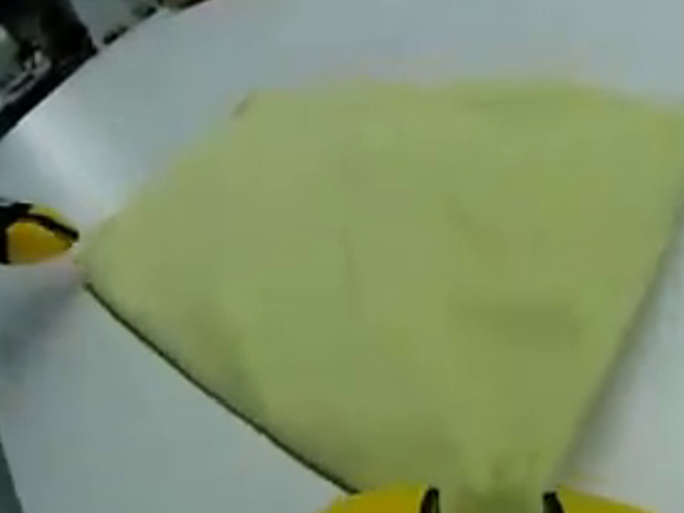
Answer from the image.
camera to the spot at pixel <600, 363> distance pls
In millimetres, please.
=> Looks like 146 mm.
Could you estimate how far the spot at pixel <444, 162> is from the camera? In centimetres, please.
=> Roughly 24.8 cm from the viewpoint.
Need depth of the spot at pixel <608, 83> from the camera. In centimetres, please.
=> Close to 23.8 cm.
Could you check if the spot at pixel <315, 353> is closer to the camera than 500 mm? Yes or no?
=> yes
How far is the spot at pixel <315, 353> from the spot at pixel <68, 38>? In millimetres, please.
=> About 4887 mm apart.
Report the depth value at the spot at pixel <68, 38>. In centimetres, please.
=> Roughly 393.6 cm.
